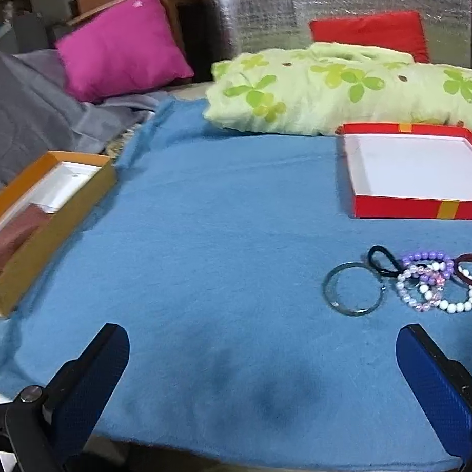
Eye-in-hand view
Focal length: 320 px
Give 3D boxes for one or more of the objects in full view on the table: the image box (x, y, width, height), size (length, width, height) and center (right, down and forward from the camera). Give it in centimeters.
- beaded bracelet: [396, 264, 49, 48]; [4.8, 3.4, 2.9]; [17.7, 5.2, 26.4] cm

